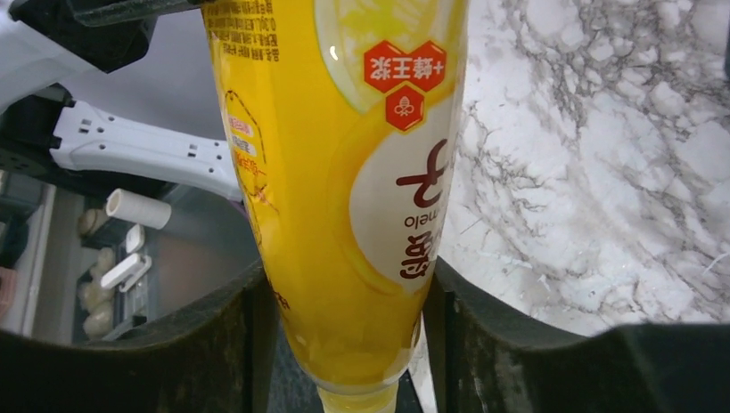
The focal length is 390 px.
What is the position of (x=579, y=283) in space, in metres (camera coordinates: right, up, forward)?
(0.206, -0.074, 0.366)

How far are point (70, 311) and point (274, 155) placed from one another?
2.50m

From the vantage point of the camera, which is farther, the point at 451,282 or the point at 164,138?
the point at 164,138

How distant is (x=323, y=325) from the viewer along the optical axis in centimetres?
10.4

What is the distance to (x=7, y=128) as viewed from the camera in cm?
37.0

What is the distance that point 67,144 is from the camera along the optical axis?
1.300ft

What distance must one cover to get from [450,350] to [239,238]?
25.06 inches

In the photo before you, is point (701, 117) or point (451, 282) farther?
point (701, 117)

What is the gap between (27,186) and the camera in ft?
6.41

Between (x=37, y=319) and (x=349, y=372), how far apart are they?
2.21 meters

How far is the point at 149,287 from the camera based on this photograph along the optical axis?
2.613 ft

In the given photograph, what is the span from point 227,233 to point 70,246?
2.08 meters

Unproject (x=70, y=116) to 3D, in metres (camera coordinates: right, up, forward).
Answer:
(-0.310, 0.095, 0.405)

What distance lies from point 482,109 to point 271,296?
1.426 ft

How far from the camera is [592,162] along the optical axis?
394mm

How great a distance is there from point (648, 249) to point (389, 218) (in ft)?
1.18

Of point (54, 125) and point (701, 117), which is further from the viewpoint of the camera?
point (54, 125)

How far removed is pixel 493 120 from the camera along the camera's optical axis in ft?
1.56

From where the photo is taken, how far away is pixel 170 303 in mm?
737

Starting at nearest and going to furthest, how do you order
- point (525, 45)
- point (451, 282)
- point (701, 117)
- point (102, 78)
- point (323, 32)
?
1. point (323, 32)
2. point (451, 282)
3. point (701, 117)
4. point (525, 45)
5. point (102, 78)

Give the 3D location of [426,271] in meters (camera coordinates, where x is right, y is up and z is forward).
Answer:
(0.016, -0.017, 0.103)

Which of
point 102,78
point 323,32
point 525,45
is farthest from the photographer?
point 102,78

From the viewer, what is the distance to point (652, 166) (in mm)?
363
